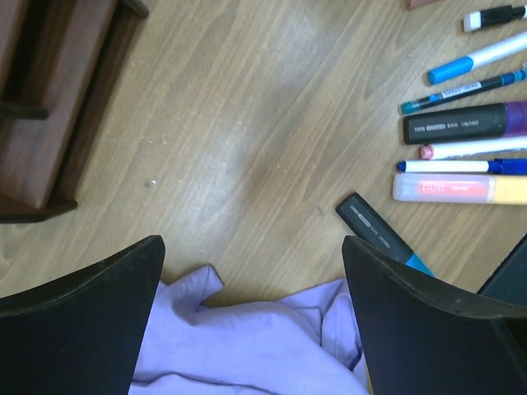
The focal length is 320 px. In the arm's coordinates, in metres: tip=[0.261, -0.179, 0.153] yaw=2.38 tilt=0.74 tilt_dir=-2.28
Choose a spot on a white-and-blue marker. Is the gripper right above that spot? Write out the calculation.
White-and-blue marker: at (515, 44)
Going straight down, the gripper lands at: (266, 200)
Gap right in the picture: about 0.191 m
Gap up in the picture: about 0.123 m
Picture right, in the arm's axes = (cos(yaw), sin(yaw)) = (cos(2.38), sin(2.38)) = (-0.724, 0.690)
Picture up, in the arm's axes = (-sin(yaw), cos(yaw)) = (-0.690, -0.724)
Move = gap right * picture right + gap up * picture up = 0.191 * (-0.724, 0.690) + 0.123 * (-0.690, -0.724) = (-0.223, 0.043) m
Target = tip + move = (0.261, -0.179) + (-0.223, 0.043) = (0.038, -0.136) m
Length of the move = sqrt((-0.223)^2 + 0.043^2) = 0.227 m
Lined up (within 0.02 m)? 0.227 >= 0.02, so no
